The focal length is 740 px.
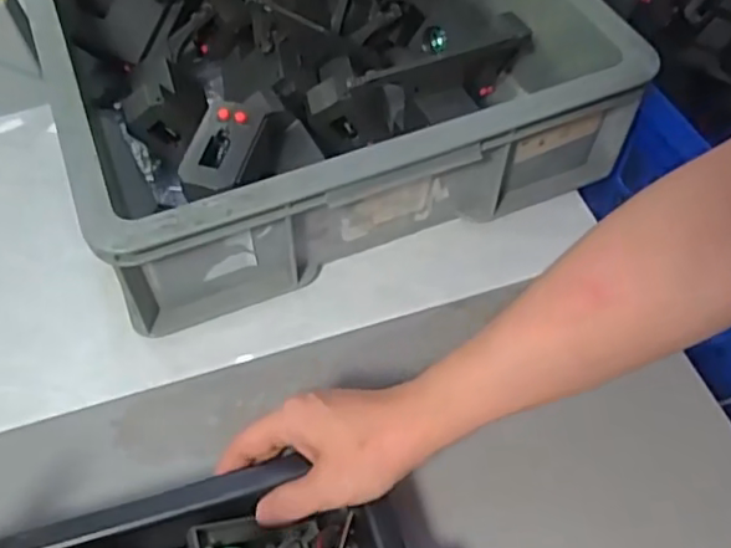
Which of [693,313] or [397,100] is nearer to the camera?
[693,313]

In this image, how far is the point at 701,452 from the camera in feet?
1.494

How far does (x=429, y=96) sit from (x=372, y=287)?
15.1 cm

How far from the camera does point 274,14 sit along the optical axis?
1.793 ft

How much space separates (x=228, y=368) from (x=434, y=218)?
0.196 meters

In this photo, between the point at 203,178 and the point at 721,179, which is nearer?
the point at 721,179

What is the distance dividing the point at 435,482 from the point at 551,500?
0.071 meters

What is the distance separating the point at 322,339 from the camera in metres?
0.540

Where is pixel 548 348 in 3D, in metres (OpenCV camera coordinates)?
(0.088, 0.035, 0.367)

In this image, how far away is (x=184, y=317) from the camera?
1.757ft

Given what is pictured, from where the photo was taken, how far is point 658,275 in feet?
1.110

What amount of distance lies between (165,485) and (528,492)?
22.9 cm

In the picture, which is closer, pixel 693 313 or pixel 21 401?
pixel 693 313

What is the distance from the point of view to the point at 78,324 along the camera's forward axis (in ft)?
1.792

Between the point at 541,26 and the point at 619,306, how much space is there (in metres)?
0.335

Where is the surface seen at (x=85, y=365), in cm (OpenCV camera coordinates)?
(-20.2, 6.5, 52.8)

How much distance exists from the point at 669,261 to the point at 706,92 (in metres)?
0.884

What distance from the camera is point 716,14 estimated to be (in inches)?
42.37

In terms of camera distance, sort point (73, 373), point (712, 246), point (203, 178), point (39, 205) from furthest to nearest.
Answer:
point (39, 205) > point (73, 373) > point (203, 178) > point (712, 246)

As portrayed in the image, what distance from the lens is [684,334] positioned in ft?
1.168

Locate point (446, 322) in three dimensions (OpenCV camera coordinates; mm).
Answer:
(58, 34, 547)

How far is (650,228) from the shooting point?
34.1cm

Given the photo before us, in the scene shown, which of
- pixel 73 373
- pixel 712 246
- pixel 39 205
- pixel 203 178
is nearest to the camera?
pixel 712 246
